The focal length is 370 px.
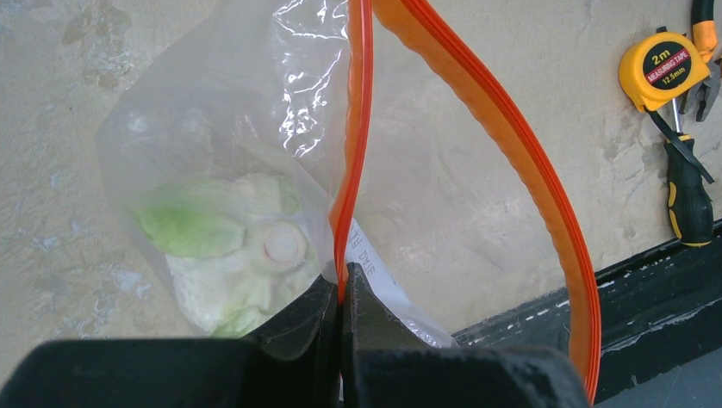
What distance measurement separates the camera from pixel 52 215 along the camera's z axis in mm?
275

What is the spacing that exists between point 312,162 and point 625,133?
287 millimetres

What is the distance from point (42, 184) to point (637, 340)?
53.1cm

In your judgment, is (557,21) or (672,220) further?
(672,220)

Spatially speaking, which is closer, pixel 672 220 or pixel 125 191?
pixel 125 191

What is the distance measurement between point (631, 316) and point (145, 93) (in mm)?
472

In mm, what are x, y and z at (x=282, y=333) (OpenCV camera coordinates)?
(-16, 27, 77)

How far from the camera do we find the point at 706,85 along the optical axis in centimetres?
33.1

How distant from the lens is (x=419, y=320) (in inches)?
12.86

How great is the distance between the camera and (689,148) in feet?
1.078

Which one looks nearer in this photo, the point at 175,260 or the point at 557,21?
the point at 175,260

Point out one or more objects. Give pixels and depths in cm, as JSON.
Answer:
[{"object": "zip-top bag", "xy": [210, 127], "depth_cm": 28.9}]

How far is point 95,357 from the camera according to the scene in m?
0.032

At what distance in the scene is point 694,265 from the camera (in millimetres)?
359

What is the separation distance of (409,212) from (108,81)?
24.9 centimetres

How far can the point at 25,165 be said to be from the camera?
269 mm

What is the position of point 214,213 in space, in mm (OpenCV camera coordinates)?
(-106, 6, 267)

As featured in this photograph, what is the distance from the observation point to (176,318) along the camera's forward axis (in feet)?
0.973
